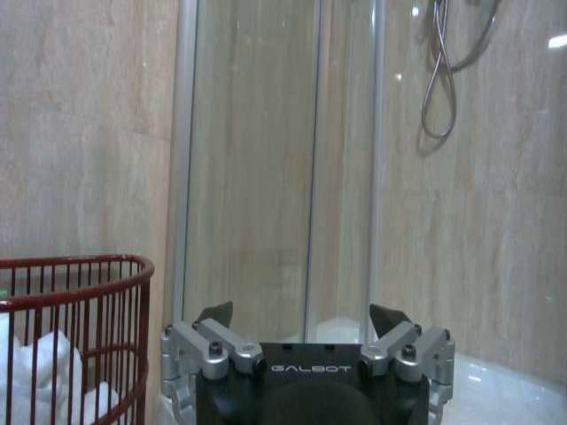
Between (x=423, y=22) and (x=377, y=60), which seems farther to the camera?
(x=423, y=22)

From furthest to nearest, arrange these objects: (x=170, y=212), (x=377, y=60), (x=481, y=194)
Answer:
1. (x=481, y=194)
2. (x=170, y=212)
3. (x=377, y=60)

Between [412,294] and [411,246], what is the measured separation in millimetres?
135

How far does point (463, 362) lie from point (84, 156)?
114.5 cm

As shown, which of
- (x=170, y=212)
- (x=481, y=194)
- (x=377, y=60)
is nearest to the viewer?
(x=377, y=60)

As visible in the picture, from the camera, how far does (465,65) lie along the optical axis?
1063 mm

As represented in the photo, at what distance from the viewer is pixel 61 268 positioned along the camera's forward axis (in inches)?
20.10

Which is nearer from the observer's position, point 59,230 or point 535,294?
point 59,230

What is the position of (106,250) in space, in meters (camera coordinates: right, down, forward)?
(-0.360, 0.050, 0.575)

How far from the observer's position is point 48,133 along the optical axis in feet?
1.655

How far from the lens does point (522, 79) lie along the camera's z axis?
966 millimetres

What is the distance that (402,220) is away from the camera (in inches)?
44.46

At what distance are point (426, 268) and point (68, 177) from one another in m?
1.080

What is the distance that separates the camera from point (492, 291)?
948 millimetres

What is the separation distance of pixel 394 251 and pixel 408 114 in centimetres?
41.8

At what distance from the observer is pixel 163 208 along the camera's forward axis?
2.167ft

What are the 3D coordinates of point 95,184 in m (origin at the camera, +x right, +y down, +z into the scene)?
(-0.372, -0.047, 0.558)

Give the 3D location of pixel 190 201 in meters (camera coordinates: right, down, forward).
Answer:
(-0.220, -0.027, 0.663)

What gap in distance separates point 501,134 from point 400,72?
0.413m

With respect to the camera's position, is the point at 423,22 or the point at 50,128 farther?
the point at 423,22

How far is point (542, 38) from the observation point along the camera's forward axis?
947 mm

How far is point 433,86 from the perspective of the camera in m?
1.118

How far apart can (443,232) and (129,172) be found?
3.310 feet
